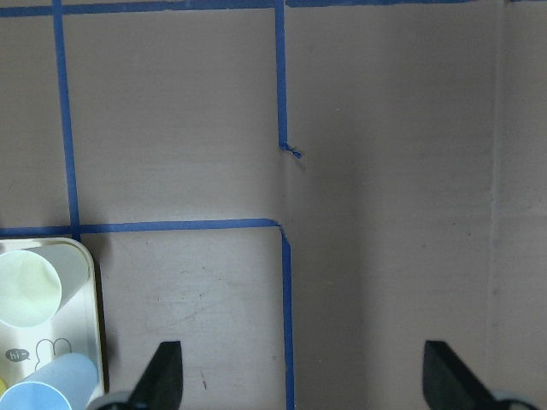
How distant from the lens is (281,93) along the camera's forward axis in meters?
0.44

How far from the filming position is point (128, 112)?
1.429 feet

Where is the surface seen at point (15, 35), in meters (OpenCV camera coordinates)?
(-0.282, -0.183, 0.424)

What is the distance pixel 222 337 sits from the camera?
0.47 meters

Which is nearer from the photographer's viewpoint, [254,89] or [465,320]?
[254,89]

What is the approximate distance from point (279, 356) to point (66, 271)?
25.4cm

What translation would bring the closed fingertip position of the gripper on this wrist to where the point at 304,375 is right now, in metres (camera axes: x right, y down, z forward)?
(0.021, 0.146, 0.312)

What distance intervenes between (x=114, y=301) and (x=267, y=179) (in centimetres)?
22.8

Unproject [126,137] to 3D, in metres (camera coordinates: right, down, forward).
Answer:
(-0.167, -0.074, 0.439)

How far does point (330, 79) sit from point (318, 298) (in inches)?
9.81

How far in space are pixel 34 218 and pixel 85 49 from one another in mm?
197

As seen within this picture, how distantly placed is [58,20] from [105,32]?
5.1cm

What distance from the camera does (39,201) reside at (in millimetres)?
446

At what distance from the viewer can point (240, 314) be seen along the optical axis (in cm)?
46.3

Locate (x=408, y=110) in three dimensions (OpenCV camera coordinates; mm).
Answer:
(147, -105, 441)

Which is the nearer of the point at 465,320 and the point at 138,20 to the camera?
the point at 138,20

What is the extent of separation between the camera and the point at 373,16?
429mm

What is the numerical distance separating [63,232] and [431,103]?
0.44 metres

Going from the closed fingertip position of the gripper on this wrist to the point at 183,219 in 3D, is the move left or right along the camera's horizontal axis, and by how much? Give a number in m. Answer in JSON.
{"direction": "left", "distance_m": 0.119}

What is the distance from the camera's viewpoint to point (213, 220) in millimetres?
451

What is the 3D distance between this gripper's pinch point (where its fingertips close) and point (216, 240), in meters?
0.30

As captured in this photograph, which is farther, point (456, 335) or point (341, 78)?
point (456, 335)

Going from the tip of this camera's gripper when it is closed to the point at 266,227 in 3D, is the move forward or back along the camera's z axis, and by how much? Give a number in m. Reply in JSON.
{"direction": "forward", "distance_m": 0.292}

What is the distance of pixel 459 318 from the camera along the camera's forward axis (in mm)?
469

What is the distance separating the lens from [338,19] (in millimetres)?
429
